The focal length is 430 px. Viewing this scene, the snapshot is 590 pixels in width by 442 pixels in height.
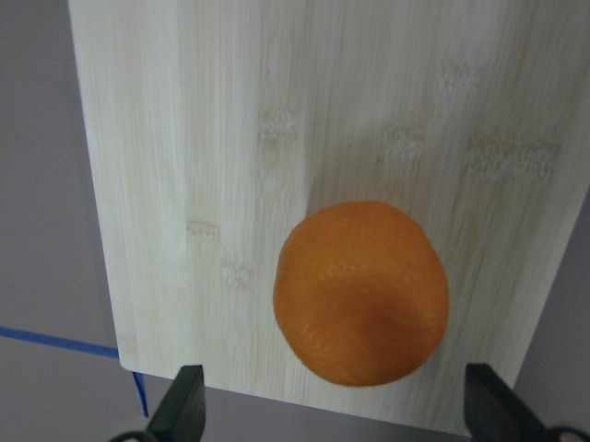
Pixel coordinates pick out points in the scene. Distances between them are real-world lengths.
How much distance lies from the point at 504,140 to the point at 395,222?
60 millimetres

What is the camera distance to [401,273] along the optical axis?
0.509 ft

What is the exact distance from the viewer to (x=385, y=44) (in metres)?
0.18

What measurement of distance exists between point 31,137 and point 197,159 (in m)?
0.10

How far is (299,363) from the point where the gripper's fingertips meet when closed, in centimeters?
10.3

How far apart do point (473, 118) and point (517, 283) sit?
8.6cm

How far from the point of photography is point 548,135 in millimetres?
179

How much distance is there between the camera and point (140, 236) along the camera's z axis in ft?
0.79

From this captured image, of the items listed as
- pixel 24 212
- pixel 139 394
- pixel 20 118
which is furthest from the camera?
pixel 139 394

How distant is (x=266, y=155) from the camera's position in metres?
0.21

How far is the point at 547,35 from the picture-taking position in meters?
0.16

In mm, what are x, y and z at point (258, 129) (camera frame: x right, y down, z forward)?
(-18, -44, 201)

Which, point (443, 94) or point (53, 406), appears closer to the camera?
point (443, 94)

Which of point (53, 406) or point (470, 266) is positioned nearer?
point (470, 266)

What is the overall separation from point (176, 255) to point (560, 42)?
0.678 feet

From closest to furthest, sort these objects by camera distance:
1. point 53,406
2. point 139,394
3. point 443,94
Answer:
1. point 443,94
2. point 139,394
3. point 53,406

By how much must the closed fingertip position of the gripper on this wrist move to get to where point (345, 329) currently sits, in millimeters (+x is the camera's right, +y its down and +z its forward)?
(5, -19, -5)

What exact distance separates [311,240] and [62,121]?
0.16m

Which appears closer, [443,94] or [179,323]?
[443,94]

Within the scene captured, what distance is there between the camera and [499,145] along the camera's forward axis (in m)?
0.18

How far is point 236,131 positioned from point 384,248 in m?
0.09

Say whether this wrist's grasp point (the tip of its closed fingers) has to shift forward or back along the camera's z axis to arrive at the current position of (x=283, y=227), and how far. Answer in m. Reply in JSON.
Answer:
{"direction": "forward", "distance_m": 0.061}

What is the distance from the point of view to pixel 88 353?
1.023ft

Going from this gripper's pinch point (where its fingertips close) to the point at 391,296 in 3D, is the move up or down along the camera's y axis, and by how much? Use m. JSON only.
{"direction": "up", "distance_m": 0.031}

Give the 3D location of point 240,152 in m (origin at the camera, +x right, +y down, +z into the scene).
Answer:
(-0.028, -0.034, 0.208)

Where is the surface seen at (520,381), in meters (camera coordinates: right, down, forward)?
(0.131, 0.093, 0.250)

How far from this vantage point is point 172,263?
0.804ft
